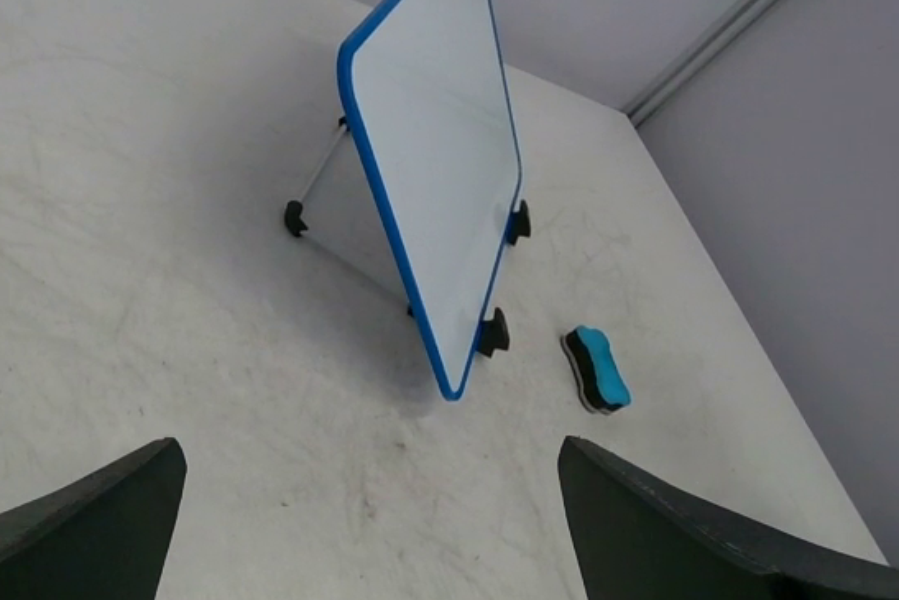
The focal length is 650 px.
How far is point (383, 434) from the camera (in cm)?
38.0
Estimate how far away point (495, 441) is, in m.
0.431
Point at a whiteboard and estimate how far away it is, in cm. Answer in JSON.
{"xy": [418, 71], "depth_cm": 34.3}
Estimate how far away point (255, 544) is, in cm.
30.4
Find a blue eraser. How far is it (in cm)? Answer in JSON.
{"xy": [600, 385], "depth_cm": 49.9}
